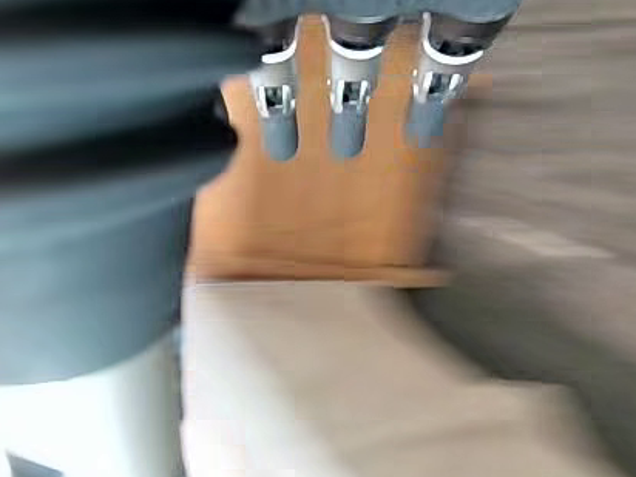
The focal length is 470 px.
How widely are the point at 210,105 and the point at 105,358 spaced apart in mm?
44

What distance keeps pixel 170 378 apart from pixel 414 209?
2.414 ft

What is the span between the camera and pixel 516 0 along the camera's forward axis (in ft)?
0.291

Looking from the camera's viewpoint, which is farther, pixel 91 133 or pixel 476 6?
pixel 476 6

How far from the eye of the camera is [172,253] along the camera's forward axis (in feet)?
0.243

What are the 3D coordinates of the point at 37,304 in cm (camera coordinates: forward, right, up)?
(6.4, -4.0, -0.9)

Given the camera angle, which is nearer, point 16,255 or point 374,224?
point 16,255

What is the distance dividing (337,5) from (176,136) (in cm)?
3.5

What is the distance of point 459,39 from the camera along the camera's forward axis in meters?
0.110

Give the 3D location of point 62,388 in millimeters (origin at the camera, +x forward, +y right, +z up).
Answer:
(73, -41, -24)

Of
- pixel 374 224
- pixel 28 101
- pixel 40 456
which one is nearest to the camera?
pixel 28 101

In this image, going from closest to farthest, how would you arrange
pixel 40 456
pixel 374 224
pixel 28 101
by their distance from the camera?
pixel 28 101 < pixel 40 456 < pixel 374 224

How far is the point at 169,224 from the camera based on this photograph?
69mm

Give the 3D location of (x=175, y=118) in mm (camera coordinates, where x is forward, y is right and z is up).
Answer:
(61, -19, 16)

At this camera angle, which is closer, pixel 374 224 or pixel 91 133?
pixel 91 133

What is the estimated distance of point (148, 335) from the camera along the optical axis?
78 mm

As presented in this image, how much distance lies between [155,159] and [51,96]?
0.046 ft

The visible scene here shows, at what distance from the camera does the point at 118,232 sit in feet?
0.203

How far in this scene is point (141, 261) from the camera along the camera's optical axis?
69mm

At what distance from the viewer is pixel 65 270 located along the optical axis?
0.062m

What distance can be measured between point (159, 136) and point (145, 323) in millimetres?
33

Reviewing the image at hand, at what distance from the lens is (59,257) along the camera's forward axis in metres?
0.061

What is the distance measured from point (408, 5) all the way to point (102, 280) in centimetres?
6.7
